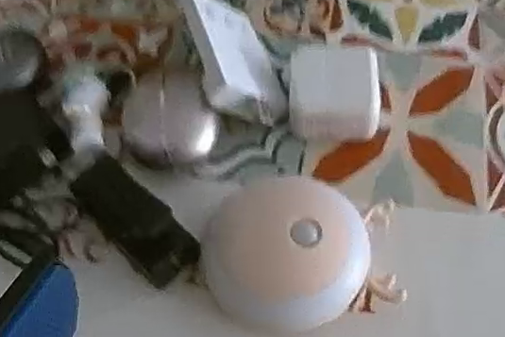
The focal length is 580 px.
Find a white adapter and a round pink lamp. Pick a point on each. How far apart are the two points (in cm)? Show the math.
White adapter: at (335, 91), depth ≈ 28.5 cm
Round pink lamp: at (288, 254), depth ≈ 22.7 cm
Offset across the image ≈ 6.9 cm
Depth offset = 28.5 − 22.7 = 5.8 cm
Total distance = √(offset across the image² + depth offset²) = √(6.9² + 5.8²) = 9.0 cm
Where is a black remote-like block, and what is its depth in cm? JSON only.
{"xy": [135, 216], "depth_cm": 22.8}
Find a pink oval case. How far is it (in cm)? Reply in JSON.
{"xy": [173, 126], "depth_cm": 27.3}
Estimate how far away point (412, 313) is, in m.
0.24
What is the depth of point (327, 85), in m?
0.29
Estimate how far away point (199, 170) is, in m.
0.29
